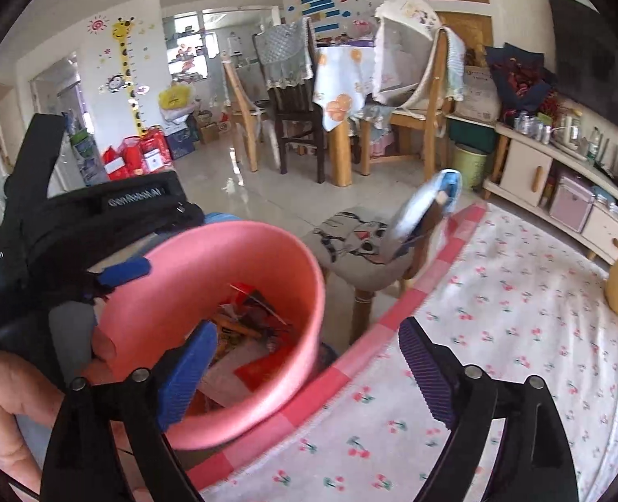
<question>Is the separation between the spot at pixel [323, 298] and the camera under 0.4 m? Answer yes or no.</question>
<answer>yes</answer>
<question>So is the spot at pixel [216, 274] further from the camera than 0.4 m, would you say? Answer yes or no.</question>
<answer>no</answer>
<question>What's the distance to the spot at pixel [131, 345] from the camera position? Reply in plain English.</question>
<answer>About 0.193 m.</answer>
<question>camera distance: the spot at pixel [235, 181] less than the spot at pixel [482, 322]? Answer yes or no.</question>
<answer>no</answer>
<question>Out of the spot at pixel [144, 167] and the spot at pixel [314, 244], which is closer in? Reply in plain English.</question>
<answer>The spot at pixel [314, 244] is closest.</answer>
